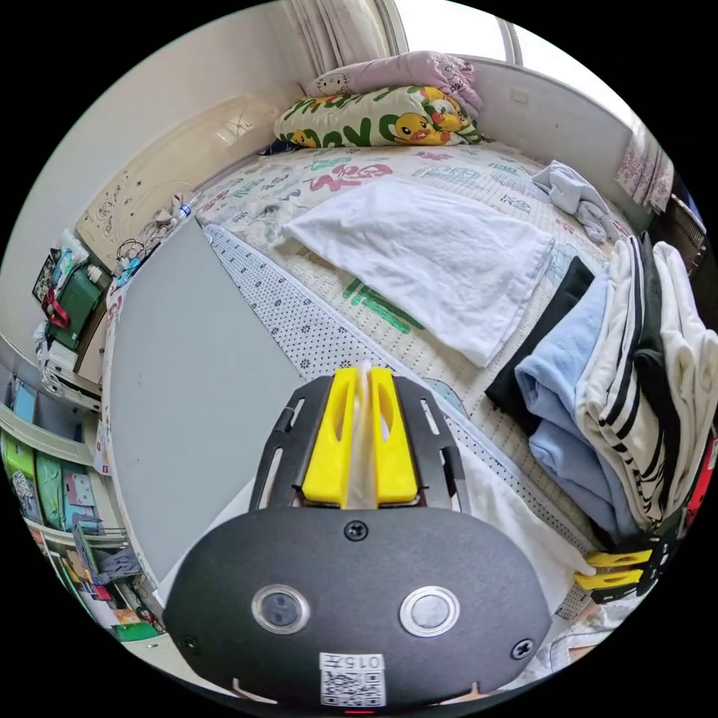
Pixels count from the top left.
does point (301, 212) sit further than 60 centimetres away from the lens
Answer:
No
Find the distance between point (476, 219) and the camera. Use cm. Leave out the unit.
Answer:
26.0
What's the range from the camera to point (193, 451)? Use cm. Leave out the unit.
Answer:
22.3
